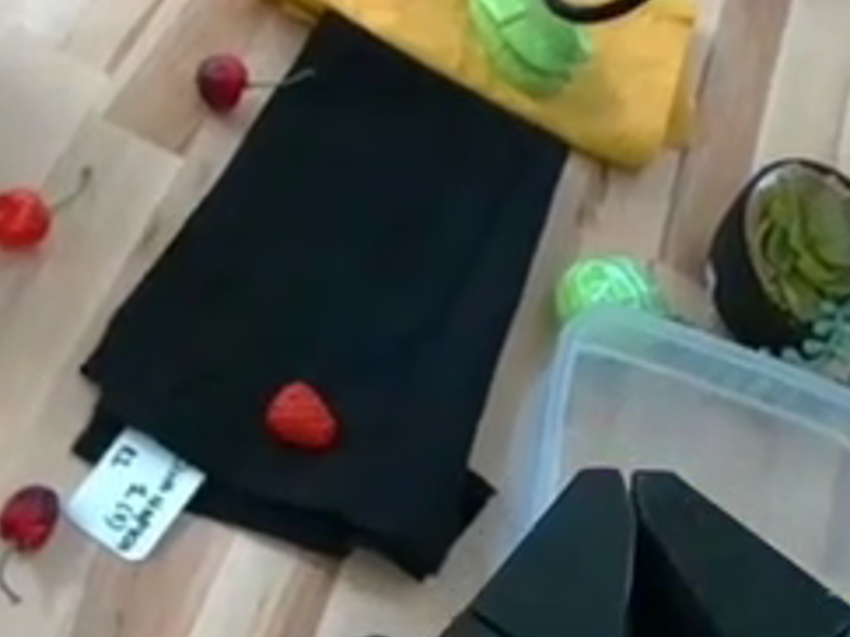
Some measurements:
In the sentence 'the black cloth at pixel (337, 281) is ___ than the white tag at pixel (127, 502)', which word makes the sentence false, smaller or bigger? smaller
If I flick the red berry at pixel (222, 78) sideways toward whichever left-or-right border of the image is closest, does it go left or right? left
